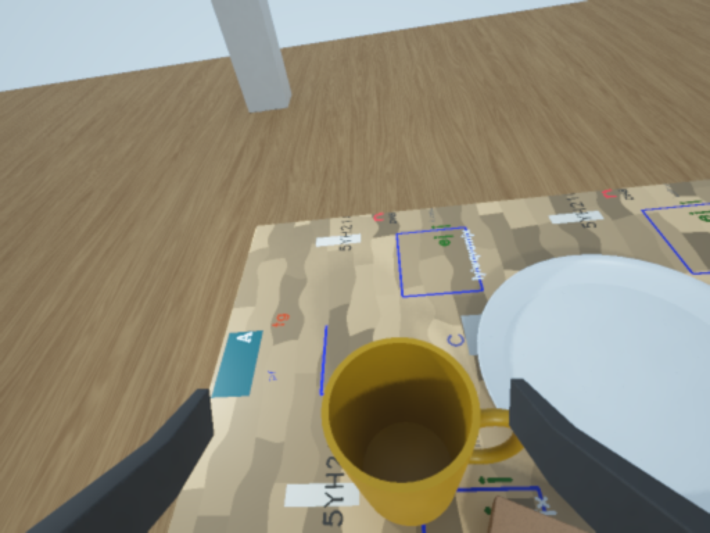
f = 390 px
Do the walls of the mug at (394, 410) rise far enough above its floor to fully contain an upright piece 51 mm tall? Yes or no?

Yes

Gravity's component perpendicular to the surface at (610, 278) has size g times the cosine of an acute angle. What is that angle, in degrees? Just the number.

20

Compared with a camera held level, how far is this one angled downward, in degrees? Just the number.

46

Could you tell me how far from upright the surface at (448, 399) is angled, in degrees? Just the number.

3

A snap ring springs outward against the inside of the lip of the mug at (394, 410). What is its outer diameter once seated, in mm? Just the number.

80

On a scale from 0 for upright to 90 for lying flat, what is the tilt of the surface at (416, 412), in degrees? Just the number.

4

